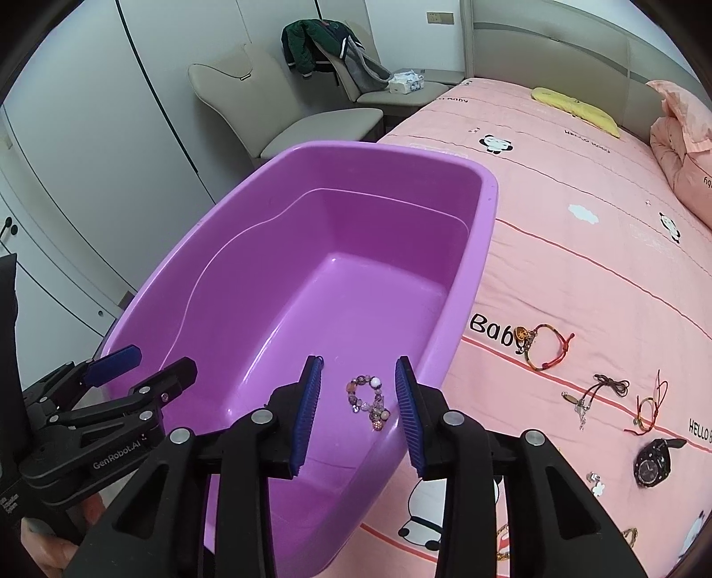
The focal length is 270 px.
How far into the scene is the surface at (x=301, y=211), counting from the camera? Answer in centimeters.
34.2 cm
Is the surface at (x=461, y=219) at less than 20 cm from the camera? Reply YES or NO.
NO
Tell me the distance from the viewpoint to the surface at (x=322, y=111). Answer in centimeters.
127.1 cm
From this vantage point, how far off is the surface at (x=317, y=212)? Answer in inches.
14.2 in
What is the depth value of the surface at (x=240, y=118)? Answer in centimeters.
74.4 cm
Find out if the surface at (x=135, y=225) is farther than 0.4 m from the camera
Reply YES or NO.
YES
